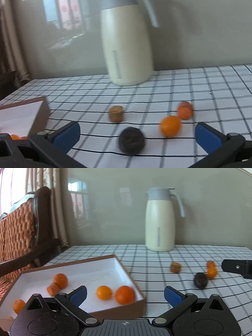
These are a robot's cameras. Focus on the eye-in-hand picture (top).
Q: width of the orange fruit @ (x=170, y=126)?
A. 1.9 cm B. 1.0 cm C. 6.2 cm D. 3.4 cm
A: D
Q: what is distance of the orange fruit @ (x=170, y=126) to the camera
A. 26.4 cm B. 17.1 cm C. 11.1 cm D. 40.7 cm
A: A
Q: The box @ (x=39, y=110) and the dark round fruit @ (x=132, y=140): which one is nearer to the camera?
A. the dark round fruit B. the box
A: A
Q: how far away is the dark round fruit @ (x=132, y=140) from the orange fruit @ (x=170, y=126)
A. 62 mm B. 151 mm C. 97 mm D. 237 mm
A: A
